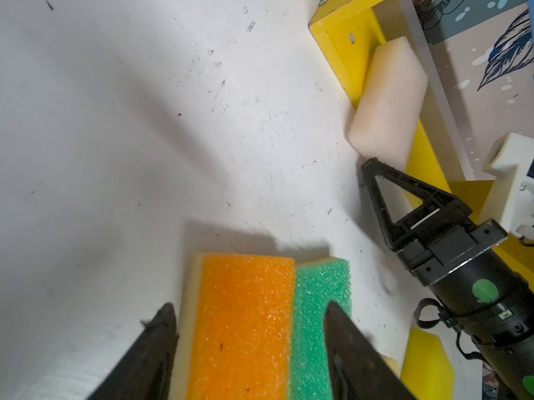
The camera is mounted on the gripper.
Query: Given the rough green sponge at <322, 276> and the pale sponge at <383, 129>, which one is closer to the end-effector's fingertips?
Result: The rough green sponge.
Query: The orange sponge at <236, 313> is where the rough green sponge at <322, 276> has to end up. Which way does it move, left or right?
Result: Left.
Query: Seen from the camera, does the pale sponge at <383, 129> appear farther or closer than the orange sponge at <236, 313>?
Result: Farther.
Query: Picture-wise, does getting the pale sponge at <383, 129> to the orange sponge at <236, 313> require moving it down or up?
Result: Down.
